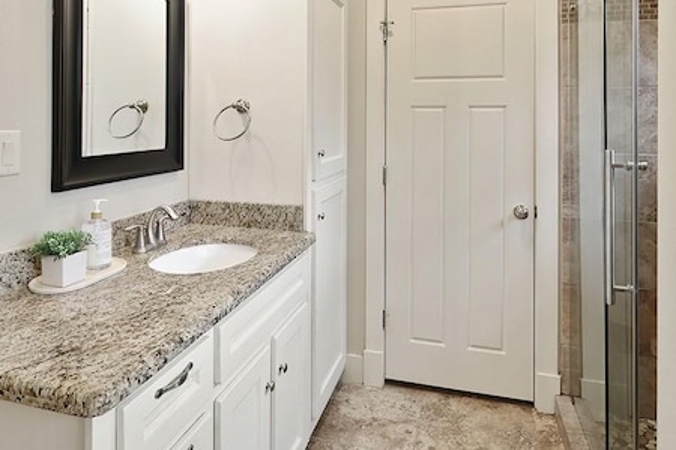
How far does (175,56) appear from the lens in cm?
212

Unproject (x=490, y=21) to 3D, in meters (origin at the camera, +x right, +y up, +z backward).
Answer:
(0.70, 0.94, -2.57)

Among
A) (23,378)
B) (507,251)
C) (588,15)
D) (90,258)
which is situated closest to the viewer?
(23,378)

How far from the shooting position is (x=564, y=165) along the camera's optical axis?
2.53m

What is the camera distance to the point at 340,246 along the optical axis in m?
2.67

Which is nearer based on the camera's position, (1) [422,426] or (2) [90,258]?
(2) [90,258]

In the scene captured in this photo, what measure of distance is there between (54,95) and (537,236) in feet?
6.72

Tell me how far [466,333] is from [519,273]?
1.29 ft

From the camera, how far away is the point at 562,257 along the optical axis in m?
2.57

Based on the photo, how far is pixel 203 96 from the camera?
7.45ft

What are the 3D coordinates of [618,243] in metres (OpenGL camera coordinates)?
(0.94, -0.06, -1.88)

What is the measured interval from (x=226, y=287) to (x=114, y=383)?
1.76 ft

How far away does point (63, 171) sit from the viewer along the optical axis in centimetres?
157

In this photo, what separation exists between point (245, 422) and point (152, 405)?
0.51m

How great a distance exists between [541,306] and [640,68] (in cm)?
126

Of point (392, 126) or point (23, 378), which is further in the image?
point (392, 126)

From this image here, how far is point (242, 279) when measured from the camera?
1.50m

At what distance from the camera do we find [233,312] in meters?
1.42

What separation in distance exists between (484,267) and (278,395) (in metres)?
1.33

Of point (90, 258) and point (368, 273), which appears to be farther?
point (368, 273)

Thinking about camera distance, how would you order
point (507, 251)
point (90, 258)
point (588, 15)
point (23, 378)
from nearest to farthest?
point (23, 378) < point (90, 258) < point (588, 15) < point (507, 251)

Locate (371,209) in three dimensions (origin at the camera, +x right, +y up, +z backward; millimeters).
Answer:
(169, 79, -2785)

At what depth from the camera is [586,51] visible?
7.42 feet
